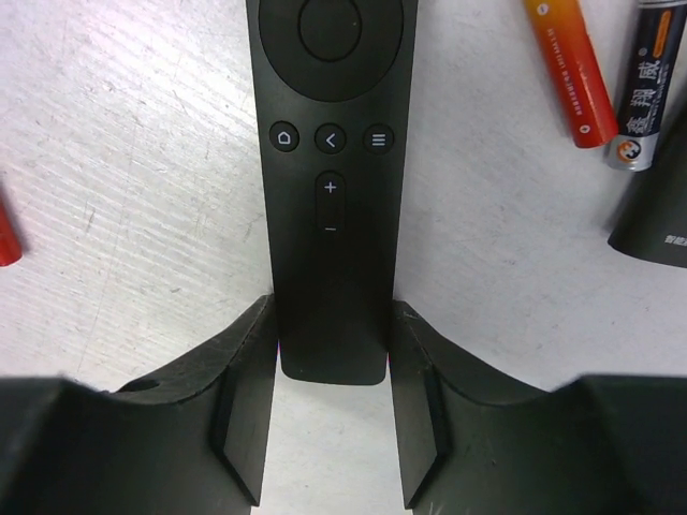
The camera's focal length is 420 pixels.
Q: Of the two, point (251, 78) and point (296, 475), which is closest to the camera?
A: point (251, 78)
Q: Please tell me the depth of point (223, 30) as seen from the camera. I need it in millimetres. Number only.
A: 105
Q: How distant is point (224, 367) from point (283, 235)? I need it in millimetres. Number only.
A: 48
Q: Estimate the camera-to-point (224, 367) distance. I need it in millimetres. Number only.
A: 85
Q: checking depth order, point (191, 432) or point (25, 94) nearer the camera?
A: point (191, 432)
